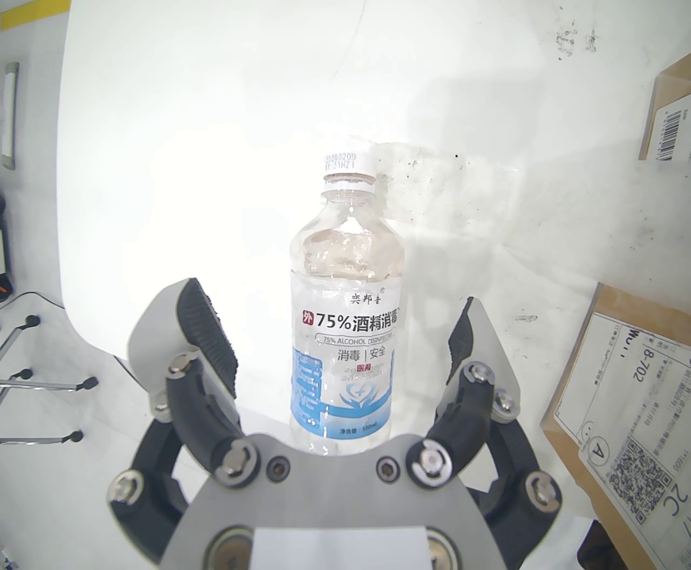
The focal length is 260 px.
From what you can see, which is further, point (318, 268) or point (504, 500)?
point (318, 268)

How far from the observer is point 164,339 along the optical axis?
0.093 m

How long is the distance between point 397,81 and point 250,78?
4.01 inches

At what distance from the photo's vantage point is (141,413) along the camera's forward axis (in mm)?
1154

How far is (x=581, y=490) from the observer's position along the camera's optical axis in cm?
17.8

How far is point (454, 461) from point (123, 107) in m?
0.319

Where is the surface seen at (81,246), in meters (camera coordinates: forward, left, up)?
(0.245, 0.259, 0.042)

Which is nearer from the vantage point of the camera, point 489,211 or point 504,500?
point 504,500

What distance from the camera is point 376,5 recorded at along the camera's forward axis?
0.147m

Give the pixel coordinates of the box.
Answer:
(622,387)

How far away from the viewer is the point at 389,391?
0.503 ft

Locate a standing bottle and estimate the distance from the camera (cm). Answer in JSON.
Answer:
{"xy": [346, 324], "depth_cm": 13.0}

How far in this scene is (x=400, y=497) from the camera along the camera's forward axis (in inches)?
2.04

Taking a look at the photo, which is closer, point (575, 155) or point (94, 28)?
point (575, 155)

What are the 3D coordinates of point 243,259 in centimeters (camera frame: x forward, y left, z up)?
(20.5, 7.4, 2.3)

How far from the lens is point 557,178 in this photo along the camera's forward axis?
14.5 centimetres

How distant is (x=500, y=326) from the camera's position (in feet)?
0.561

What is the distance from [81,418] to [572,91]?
6.810 ft

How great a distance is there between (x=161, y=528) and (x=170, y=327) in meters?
0.061
